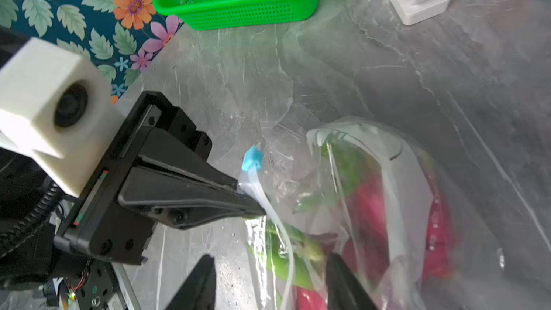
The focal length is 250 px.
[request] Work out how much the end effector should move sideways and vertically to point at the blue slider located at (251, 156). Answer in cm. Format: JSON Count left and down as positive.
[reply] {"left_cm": 0.8, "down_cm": -0.3}
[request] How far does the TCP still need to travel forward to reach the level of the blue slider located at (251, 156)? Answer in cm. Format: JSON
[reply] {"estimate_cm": 6.8}
